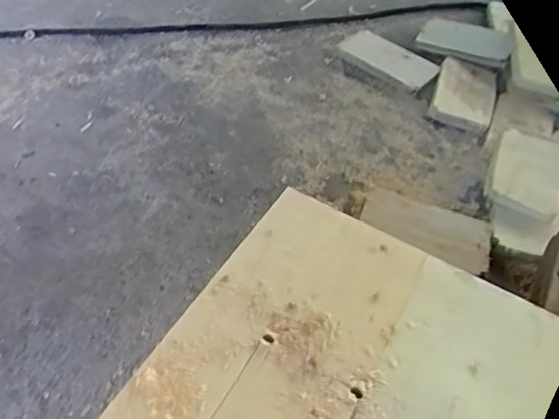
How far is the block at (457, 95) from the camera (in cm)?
80.4
